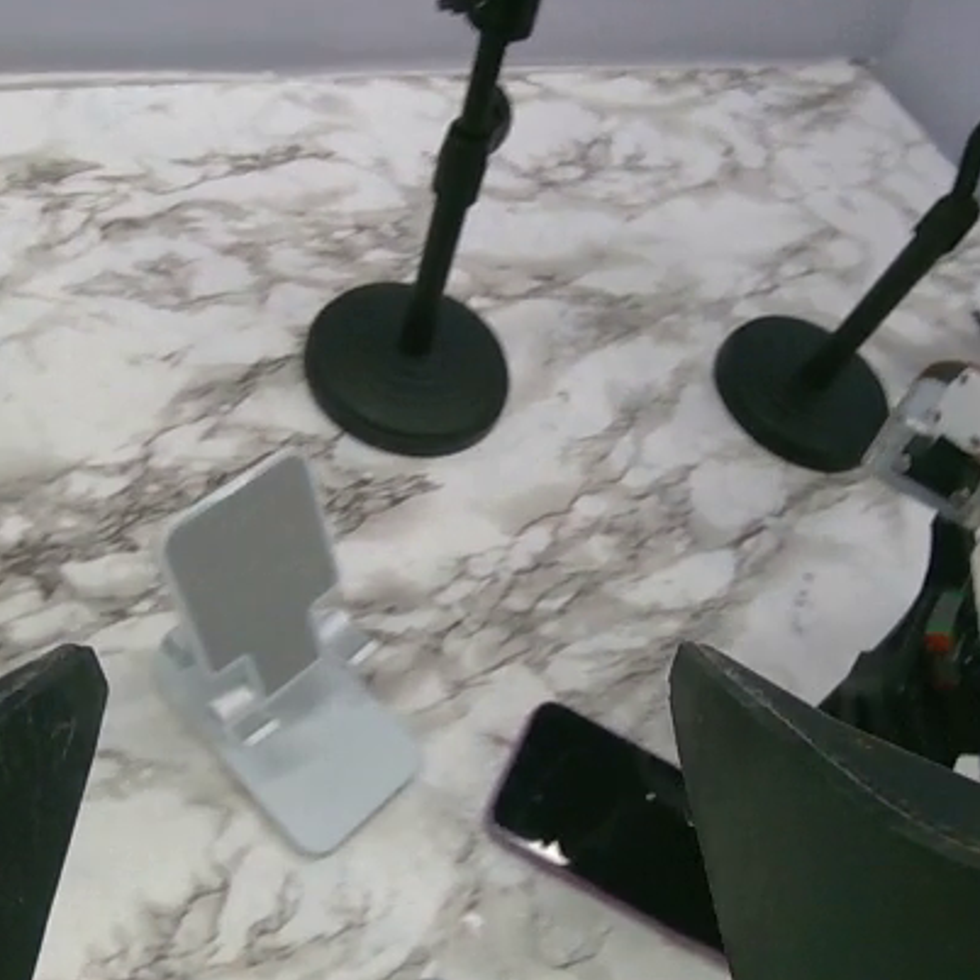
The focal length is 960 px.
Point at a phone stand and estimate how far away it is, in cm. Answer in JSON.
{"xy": [257, 661], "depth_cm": 35.2}
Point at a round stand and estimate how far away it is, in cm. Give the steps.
Position in the image: (413, 405)
Endpoints: (307, 341), (505, 401)
Span in pixels = sqrt((505 - 307)^2 + (401 - 341)^2) = 207 px
Real span ≈ 10.9 cm
Distance = focal length * real span / span in pixels = 960 * 10.9 / 207 = 50.6 cm
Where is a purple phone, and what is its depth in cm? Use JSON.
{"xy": [593, 808], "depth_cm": 41.0}
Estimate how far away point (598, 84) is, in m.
0.718
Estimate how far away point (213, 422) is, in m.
0.477
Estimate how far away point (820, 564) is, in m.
0.524
